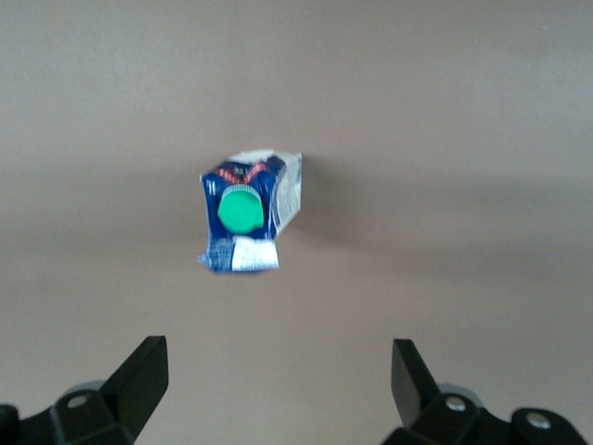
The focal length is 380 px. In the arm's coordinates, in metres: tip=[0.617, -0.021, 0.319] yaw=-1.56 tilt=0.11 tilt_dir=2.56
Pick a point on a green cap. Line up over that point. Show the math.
Green cap: at (241, 217)
Spot straight below the gripper: (313, 202)
Offset right in the image ≈ -0.045 m
Offset up in the image ≈ 0.028 m (measured in the arm's xy plane; from this camera angle, the point appears below the landing spot)
Image right, in the arm's axes = (cos(yaw), sin(yaw)) = (cos(-1.56), sin(-1.56)) = (0.011, -1.000)
Image up, in the arm's axes = (-sin(yaw), cos(yaw)) = (1.000, 0.011)
Move = offset right × image right + offset up × image up = -0.045 × (0.011, -1.000) + 0.028 × (1.000, 0.011) = (0.028, 0.045) m
New position = tip + move = (0.617, -0.021) + (0.028, 0.045) = (0.645, 0.024) m
Length of the move = √(0.028² + 0.045²) = 0.053 m
Lined up already (within 0.02 m)? 0.053 ≥ 0.02, so no
